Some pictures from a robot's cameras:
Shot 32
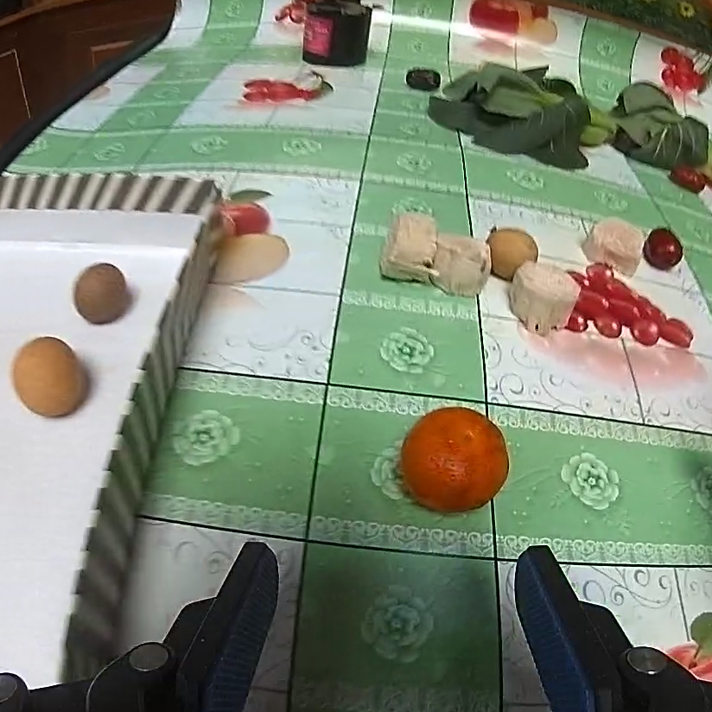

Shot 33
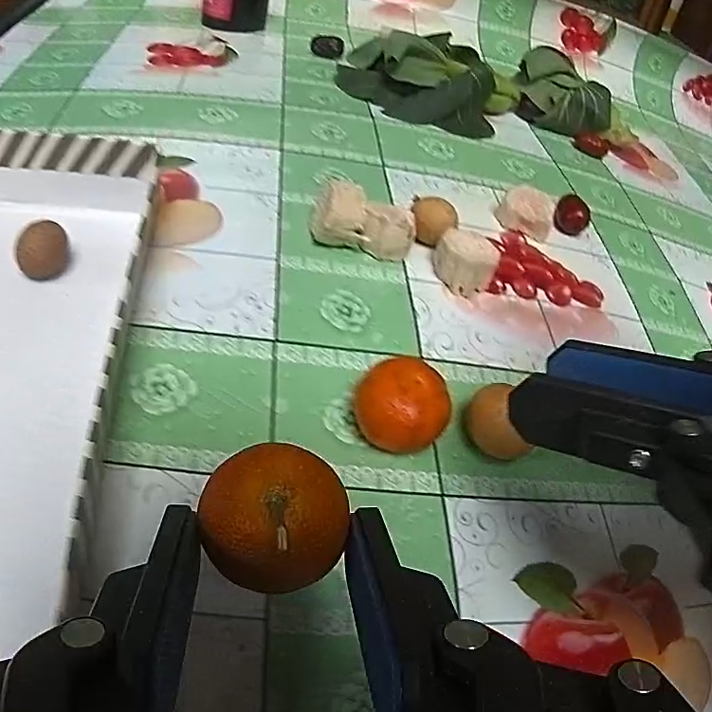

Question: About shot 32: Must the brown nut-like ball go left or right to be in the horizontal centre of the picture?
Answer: Right.

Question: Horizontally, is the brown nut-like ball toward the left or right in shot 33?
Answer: Left.

